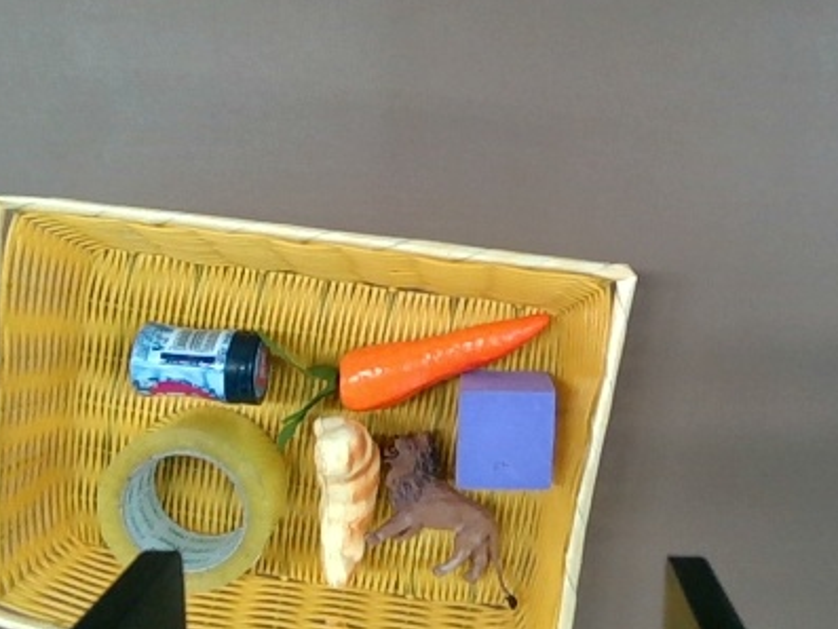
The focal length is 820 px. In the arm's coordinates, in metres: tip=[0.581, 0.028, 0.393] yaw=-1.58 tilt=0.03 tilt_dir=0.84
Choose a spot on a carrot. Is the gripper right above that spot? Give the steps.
Carrot: pixel (381, 374)
Where the gripper would land: (478, 310)
Offset right in the image ~ -0.063 m
Offset up in the image ~ -0.037 m
Image right, in the arm's axes = (cos(yaw), sin(yaw)) = (cos(-1.58), sin(-1.58)) = (-0.009, -1.000)
Image up, in the arm's axes = (-sin(yaw), cos(yaw)) = (1.000, -0.009)
Move = offset right * image right + offset up * image up = -0.063 * (-0.009, -1.000) + (-0.037) * (1.000, -0.009) = (-0.036, 0.063) m
Target = tip + move = (0.581, 0.028) + (-0.036, 0.063) = (0.545, 0.091) m
Length of the move = sqrt((-0.036)**2 + 0.063**2) = 0.073 m
Lined up (within 0.02 m)? 0.073 >= 0.02, so no
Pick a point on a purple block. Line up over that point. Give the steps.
Purple block: pixel (507, 410)
Where the gripper would land: (478, 310)
Offset right in the image ~ 0.017 m
Offset up in the image ~ -0.054 m
Image right, in the arm's axes = (cos(yaw), sin(yaw)) = (cos(-1.58), sin(-1.58)) = (-0.009, -1.000)
Image up, in the arm's axes = (-sin(yaw), cos(yaw)) = (1.000, -0.009)
Move = offset right * image right + offset up * image up = 0.017 * (-0.009, -1.000) + (-0.054) * (1.000, -0.009) = (-0.054, -0.017) m
Target = tip + move = (0.581, 0.028) + (-0.054, -0.017) = (0.527, 0.011) m
Length of the move = sqrt((-0.054)**2 + (-0.017)**2) = 0.057 m
Lined up before the move (within 0.02 m)? 0.057 >= 0.02, so no
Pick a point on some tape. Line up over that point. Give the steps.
Tape: pixel (220, 437)
Where the gripper would land: (478, 310)
Offset right in the image ~ -0.165 m
Offset up in the image ~ -0.075 m
Image right, in the arm's axes = (cos(yaw), sin(yaw)) = (cos(-1.58), sin(-1.58)) = (-0.009, -1.000)
Image up, in the arm's axes = (-sin(yaw), cos(yaw)) = (1.000, -0.009)
Move = offset right * image right + offset up * image up = -0.165 * (-0.009, -1.000) + (-0.075) * (1.000, -0.009) = (-0.074, 0.166) m
Target = tip + move = (0.581, 0.028) + (-0.074, 0.166) = (0.507, 0.194) m
Length of the move = sqrt((-0.074)**2 + 0.166**2) = 0.182 m
Lined up before the move (within 0.02 m)? 0.182 >= 0.02, so no
